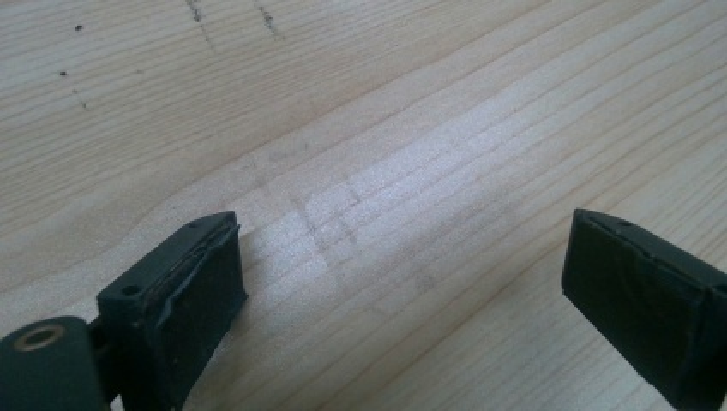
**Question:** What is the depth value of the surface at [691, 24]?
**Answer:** 15.0 centimetres or so.

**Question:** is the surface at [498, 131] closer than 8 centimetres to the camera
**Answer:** no

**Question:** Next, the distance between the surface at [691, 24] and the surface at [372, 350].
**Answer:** Estimated: 17.9 centimetres.

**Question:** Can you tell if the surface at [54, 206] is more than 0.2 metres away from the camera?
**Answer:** no

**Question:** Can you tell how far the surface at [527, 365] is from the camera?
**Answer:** I'd say 10.5 centimetres.

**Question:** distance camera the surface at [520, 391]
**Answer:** About 10.3 centimetres from the camera.

